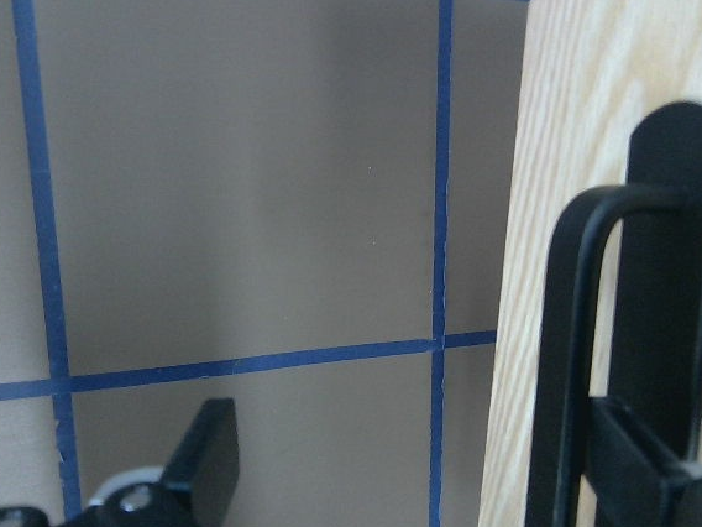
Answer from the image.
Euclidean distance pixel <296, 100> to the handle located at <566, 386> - 0.269 metres
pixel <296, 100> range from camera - 0.356 metres
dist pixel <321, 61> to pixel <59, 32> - 0.144 metres
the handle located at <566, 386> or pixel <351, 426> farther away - pixel <351, 426>
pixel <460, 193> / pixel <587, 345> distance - 0.273 metres
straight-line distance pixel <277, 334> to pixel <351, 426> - 0.086 metres
